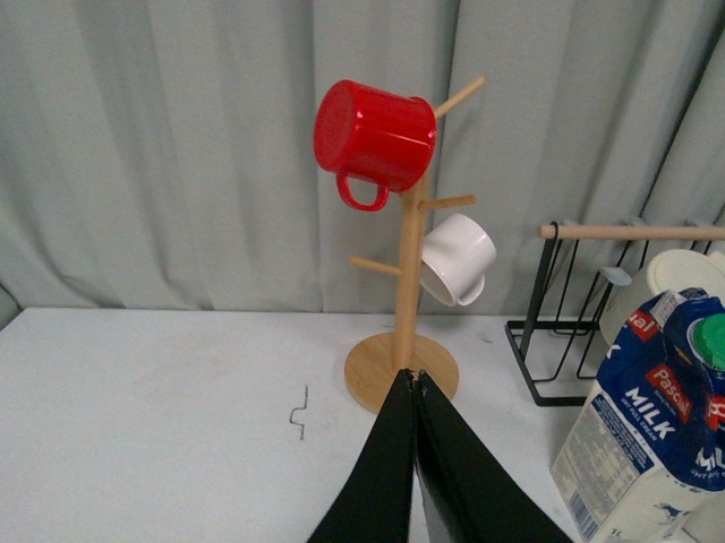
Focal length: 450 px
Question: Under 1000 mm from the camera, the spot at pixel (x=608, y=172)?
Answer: yep

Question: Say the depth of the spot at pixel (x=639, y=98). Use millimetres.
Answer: It's 418 mm away.

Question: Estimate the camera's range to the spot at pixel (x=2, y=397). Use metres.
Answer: Close to 0.481 m.

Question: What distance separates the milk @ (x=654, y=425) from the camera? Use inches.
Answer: 12.2 in.

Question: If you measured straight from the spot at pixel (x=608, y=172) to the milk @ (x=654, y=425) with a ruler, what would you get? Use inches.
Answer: I get 10.6 in.

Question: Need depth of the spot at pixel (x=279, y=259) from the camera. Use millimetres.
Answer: Close to 539 mm.

